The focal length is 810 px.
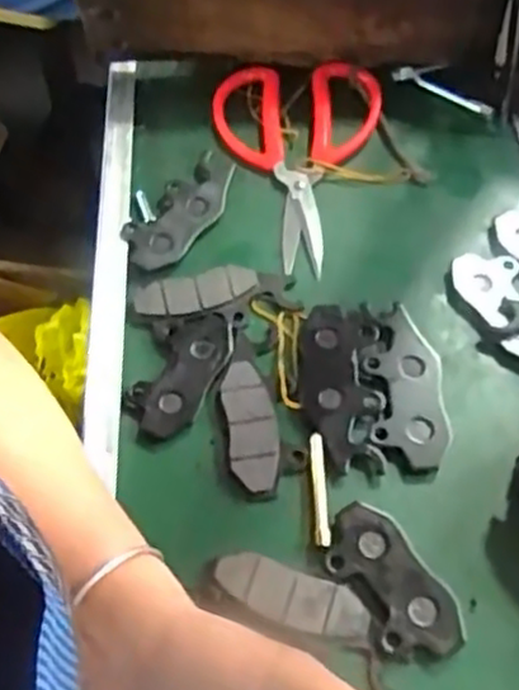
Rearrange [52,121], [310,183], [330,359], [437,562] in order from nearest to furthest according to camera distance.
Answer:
[437,562] < [330,359] < [310,183] < [52,121]

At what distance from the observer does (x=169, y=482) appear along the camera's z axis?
16.59 inches

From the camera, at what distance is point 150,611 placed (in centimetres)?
28.3

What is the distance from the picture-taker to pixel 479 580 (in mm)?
392

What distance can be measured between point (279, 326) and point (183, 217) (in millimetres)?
95

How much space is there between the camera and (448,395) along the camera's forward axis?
1.450 ft

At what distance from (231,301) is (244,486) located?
108 mm

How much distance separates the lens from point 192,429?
0.427 m

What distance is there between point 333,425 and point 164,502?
0.095 meters

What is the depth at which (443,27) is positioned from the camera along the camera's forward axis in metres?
0.534

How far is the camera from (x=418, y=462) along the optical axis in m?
0.416

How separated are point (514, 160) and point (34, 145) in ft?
3.949

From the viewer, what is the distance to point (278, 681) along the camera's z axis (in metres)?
0.255

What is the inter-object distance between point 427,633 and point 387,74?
0.355 metres

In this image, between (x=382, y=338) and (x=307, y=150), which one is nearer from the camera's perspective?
(x=382, y=338)

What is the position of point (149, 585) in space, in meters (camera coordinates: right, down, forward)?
(-0.039, 0.085, 0.293)

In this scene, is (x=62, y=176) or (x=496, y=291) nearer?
(x=496, y=291)

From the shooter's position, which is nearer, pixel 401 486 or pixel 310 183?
pixel 401 486

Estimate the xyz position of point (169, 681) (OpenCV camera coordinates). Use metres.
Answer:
(-0.029, 0.107, 0.265)

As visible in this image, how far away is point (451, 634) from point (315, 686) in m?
0.148

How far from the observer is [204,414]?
1.414 feet

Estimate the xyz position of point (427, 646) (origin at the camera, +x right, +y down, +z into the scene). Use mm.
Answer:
(74, 133, 375)

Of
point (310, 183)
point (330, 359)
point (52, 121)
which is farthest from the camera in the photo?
point (52, 121)
